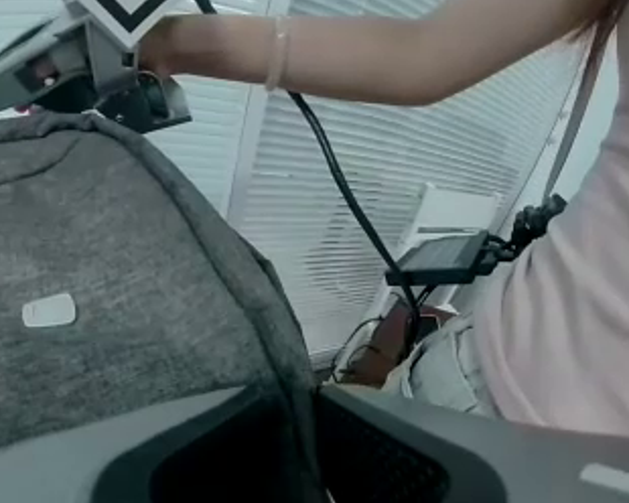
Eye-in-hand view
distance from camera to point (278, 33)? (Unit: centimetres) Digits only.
22.2
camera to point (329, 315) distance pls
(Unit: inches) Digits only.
41.9
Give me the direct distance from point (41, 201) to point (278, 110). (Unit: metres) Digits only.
0.495
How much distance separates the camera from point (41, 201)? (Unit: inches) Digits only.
5.1
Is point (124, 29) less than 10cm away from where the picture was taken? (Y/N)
N.
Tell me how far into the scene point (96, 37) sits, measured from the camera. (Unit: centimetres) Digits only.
13.4
